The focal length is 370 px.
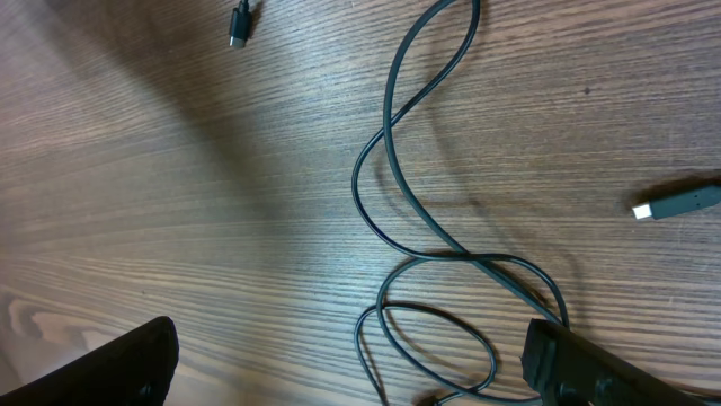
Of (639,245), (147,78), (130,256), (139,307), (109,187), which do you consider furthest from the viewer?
(139,307)

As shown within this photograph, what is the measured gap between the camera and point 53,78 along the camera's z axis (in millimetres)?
315

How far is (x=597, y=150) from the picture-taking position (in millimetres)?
170

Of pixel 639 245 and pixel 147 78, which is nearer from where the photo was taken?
pixel 639 245

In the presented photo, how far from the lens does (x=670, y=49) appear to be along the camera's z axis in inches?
5.77

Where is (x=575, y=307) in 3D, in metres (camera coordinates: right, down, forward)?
(0.121, 0.058, 0.201)

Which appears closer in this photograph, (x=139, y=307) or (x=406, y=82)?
(x=406, y=82)

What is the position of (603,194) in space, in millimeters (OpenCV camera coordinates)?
(119, -4, 175)

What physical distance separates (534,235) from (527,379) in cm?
11.6

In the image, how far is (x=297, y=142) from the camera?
236 mm

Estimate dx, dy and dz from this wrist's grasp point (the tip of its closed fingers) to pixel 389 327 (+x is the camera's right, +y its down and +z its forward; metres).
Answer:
(0.024, 0.055, 0.167)

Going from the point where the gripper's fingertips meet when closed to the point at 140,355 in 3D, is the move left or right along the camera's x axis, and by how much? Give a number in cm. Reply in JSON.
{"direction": "left", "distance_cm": 4.6}

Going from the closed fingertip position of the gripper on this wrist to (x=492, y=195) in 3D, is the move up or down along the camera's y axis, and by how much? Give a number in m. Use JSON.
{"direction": "up", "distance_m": 0.038}

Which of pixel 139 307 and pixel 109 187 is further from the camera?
pixel 139 307

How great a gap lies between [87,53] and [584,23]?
34.0 cm

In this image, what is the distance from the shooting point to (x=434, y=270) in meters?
0.229

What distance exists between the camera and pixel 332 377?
12.11 inches

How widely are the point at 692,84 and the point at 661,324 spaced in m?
0.119

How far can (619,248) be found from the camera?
0.181m

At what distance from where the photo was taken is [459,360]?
0.247 metres

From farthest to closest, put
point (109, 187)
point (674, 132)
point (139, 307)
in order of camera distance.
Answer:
point (139, 307)
point (109, 187)
point (674, 132)

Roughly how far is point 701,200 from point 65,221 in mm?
524

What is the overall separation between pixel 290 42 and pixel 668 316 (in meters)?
0.250

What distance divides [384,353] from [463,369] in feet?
0.188

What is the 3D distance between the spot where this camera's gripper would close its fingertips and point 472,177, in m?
0.131

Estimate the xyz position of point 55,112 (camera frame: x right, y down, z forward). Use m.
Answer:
(-0.275, -0.082, 0.331)

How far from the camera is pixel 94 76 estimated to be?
0.293 metres
